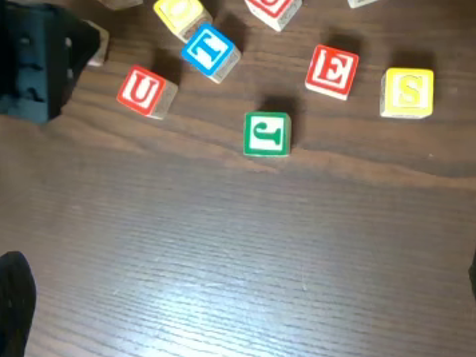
Which side of the frame must the red-faced cube at (333, 64) be shifted toward so it is in line with the gripper?
Left
would sliding the gripper to the right take it further from the yellow cube at (408, 82)?
No
Would the fingertips end up short of the yellow cube at (408, 82) if the gripper moved forward exactly 10 cm?
Yes
Would going 40 cm forward take the gripper's fingertips beyond the red-faced cube at (333, 64)?
Yes
